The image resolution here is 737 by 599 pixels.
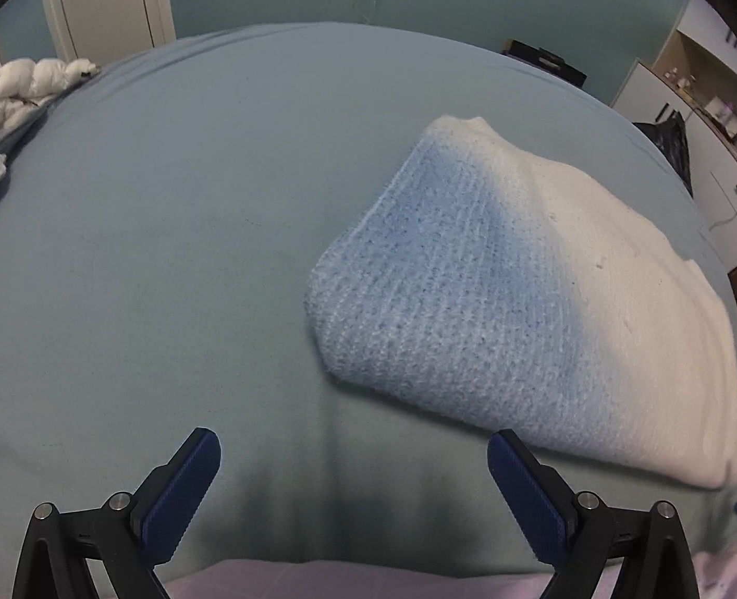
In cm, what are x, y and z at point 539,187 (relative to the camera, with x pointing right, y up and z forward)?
(16.2, 11.0, 26.4)

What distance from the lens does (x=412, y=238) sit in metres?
0.201

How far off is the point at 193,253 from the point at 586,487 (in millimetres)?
325

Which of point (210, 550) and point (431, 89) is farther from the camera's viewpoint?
point (431, 89)

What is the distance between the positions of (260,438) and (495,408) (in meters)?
0.135

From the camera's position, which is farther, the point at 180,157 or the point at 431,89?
the point at 431,89

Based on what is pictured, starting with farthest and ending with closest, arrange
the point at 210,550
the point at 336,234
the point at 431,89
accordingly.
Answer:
the point at 431,89 > the point at 336,234 > the point at 210,550

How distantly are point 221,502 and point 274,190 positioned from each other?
0.727 feet

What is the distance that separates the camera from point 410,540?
0.446 feet

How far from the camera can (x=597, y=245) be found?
0.255 m

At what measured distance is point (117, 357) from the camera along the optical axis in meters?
0.161

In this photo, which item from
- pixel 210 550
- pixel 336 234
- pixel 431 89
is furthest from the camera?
pixel 431 89

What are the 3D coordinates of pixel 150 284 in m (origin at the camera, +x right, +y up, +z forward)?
(-0.152, 0.015, 0.188)

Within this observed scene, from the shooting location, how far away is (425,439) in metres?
0.165

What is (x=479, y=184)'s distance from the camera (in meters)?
0.248

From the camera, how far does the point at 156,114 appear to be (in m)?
0.291

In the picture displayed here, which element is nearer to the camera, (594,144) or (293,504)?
(293,504)

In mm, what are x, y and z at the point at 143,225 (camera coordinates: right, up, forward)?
(-181, 66, 211)

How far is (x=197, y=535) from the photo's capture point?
0.122 m

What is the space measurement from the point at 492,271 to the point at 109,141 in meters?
0.444

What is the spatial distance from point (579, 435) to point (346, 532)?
16.4cm

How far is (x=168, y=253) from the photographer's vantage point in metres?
0.201

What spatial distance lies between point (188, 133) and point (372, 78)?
0.242 meters
